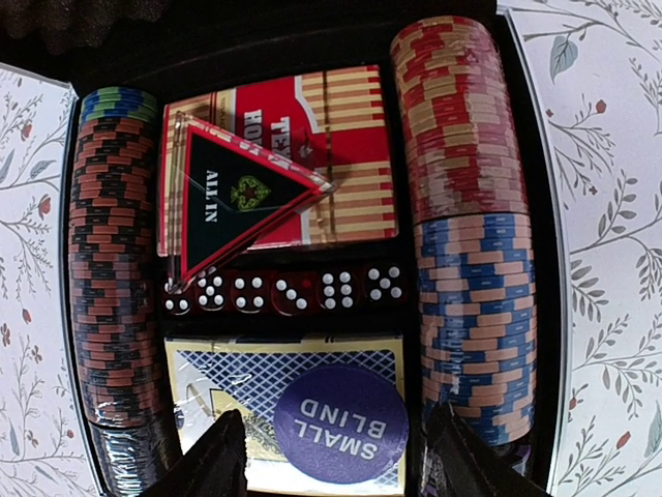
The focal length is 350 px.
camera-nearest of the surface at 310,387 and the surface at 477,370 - the surface at 477,370
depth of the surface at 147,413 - 11.6 cm
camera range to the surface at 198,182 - 12.0 cm
